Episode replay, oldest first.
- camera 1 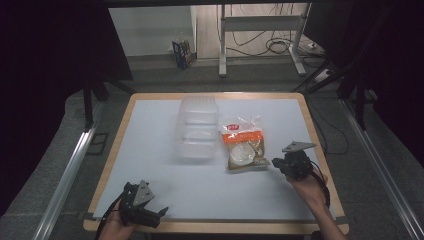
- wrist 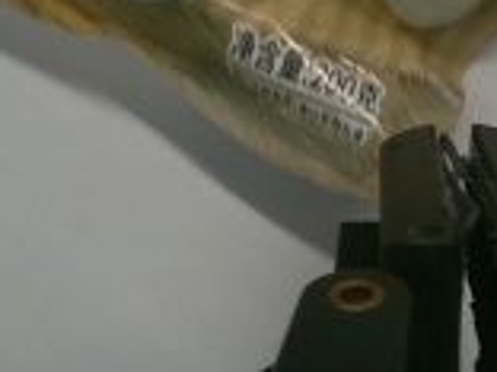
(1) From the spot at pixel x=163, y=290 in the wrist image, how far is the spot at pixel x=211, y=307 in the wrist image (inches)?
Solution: I get 0.4 inches.
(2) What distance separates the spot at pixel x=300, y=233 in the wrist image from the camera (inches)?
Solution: Somewhere near 5.9 inches.
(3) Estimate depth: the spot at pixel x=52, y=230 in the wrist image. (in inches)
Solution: The depth is 6.4 inches.
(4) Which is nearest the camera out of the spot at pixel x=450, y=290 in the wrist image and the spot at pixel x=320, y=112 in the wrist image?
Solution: It looks like the spot at pixel x=450, y=290 in the wrist image is nearer.
